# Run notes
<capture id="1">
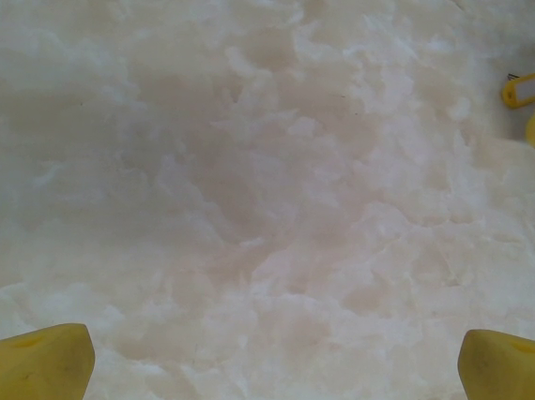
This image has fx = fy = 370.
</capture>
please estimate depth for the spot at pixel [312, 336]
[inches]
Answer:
The depth is 8.3 inches.
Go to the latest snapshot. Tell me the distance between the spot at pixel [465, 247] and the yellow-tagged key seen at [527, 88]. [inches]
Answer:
~6.1 inches
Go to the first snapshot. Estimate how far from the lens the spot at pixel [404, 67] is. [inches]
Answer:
I'd say 11.1 inches.
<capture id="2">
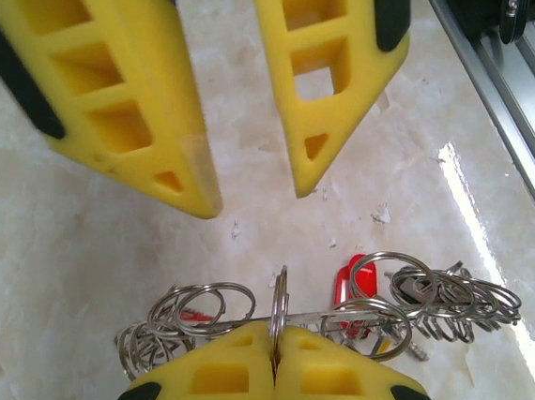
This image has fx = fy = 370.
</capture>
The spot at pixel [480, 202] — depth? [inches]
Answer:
Somewhere near 10.3 inches.
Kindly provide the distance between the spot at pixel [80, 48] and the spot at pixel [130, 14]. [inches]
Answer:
About 0.4 inches, straight-line.
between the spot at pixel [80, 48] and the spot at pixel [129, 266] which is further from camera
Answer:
Farther: the spot at pixel [129, 266]
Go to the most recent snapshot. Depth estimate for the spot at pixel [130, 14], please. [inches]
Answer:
Its depth is about 2.7 inches.
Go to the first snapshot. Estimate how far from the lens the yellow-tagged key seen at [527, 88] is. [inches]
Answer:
Roughly 11.8 inches.
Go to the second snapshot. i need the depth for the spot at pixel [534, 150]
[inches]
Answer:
It's 10.4 inches away.
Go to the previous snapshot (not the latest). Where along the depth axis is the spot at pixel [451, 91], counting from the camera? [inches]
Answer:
Approximately 11.3 inches.
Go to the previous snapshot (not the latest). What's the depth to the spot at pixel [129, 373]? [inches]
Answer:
It's about 7.3 inches away.
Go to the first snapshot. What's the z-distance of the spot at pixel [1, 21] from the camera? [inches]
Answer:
About 8.6 inches from the camera.
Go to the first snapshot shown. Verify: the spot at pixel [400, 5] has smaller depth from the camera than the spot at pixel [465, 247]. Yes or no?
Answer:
No
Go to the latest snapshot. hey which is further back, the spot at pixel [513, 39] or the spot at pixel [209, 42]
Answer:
The spot at pixel [209, 42] is further away.
